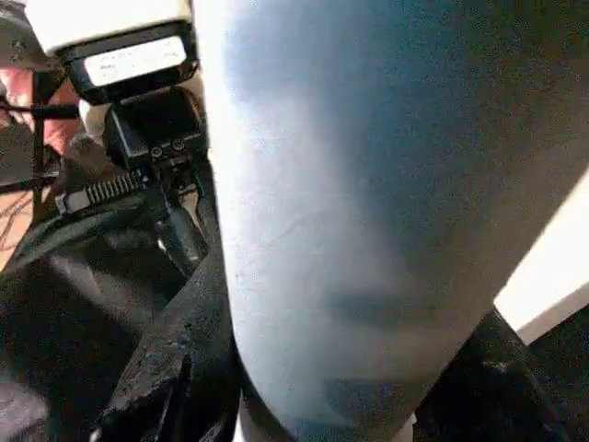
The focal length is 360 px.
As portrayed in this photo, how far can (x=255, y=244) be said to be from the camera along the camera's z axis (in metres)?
0.054

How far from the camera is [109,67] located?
0.546 feet

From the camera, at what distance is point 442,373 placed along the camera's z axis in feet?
0.226

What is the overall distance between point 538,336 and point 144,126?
22.4cm

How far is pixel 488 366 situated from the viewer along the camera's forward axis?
65 millimetres

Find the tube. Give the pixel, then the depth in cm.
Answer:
(368,183), 4.4 cm

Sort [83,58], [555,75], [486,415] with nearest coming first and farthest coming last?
[555,75], [486,415], [83,58]

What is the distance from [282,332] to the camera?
61mm

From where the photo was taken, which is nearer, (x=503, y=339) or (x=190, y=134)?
(x=503, y=339)

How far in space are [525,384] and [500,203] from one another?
3.7 centimetres

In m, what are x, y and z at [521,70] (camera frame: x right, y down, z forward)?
(0.022, -0.015, 0.036)

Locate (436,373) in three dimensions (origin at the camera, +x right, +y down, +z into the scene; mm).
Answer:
(26, 28, 67)

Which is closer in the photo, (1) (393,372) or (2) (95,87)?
(1) (393,372)

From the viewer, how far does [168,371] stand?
0.201 feet

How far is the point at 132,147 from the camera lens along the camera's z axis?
183 millimetres

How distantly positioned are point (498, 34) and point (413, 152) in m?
0.013

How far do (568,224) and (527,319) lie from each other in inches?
2.35

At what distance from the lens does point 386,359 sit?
2.38 inches
